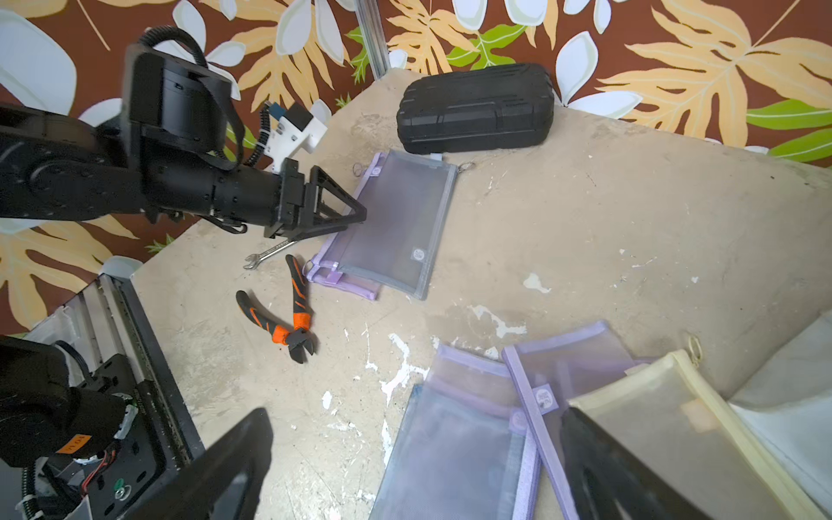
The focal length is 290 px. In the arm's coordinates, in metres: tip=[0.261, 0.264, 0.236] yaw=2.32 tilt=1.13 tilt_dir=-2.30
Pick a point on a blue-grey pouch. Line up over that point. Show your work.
Blue-grey pouch: pixel (450, 454)
Going straight down, the gripper lands at: (462, 471)
Error right in the picture ≈ -0.010 m
Error up in the picture ≈ 0.012 m
Picture right, in the arm's axes = (cos(yaw), sin(yaw)) = (cos(2.32), sin(2.32)) = (-0.681, 0.732)
Picture up, in the arm's axes = (-sin(yaw), cos(yaw)) = (-0.732, -0.681)
Move = error right * picture right + error up * picture up = -0.010 * (-0.681, 0.732) + 0.012 * (-0.732, -0.681) = (-0.002, -0.015) m
Goal = tip + move = (0.261, 0.264) + (-0.002, -0.015) = (0.259, 0.249) m
Distance to move = sqrt((-0.002)^2 + (-0.015)^2) = 0.015 m
Lined up before the move (within 0.02 m)? 0.015 < 0.02, so yes
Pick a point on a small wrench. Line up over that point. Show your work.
Small wrench: pixel (265, 256)
Going straight down, the gripper lands at: (462, 471)
Error right in the picture ≈ -0.288 m
Error up in the picture ≈ 0.267 m
Picture right, in the arm's axes = (cos(yaw), sin(yaw)) = (cos(2.32), sin(2.32)) = (-0.681, 0.732)
Picture up, in the arm's axes = (-sin(yaw), cos(yaw)) = (-0.732, -0.681)
Move = error right * picture right + error up * picture up = -0.288 * (-0.681, 0.732) + 0.267 * (-0.732, -0.681) = (0.001, -0.393) m
Goal = tip + move = (0.261, 0.264) + (0.001, -0.393) = (0.262, -0.129) m
Distance to move = sqrt(0.001^2 + (-0.393)^2) = 0.393 m
Lined up before the move (within 0.02 m)? 0.393 >= 0.02, so no
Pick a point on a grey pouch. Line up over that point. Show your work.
Grey pouch: pixel (401, 225)
Going straight down, the gripper lands at: (462, 471)
Error right in the picture ≈ -0.065 m
Error up in the picture ≈ 0.286 m
Picture right, in the arm's axes = (cos(yaw), sin(yaw)) = (cos(2.32), sin(2.32)) = (-0.681, 0.732)
Picture up, in the arm's axes = (-sin(yaw), cos(yaw)) = (-0.732, -0.681)
Move = error right * picture right + error up * picture up = -0.065 * (-0.681, 0.732) + 0.286 * (-0.732, -0.681) = (-0.165, -0.242) m
Goal = tip + move = (0.261, 0.264) + (-0.165, -0.242) = (0.096, 0.022) m
Distance to move = sqrt((-0.165)^2 + (-0.242)^2) = 0.293 m
Lined up before the move (within 0.02 m)? 0.293 >= 0.02, so no
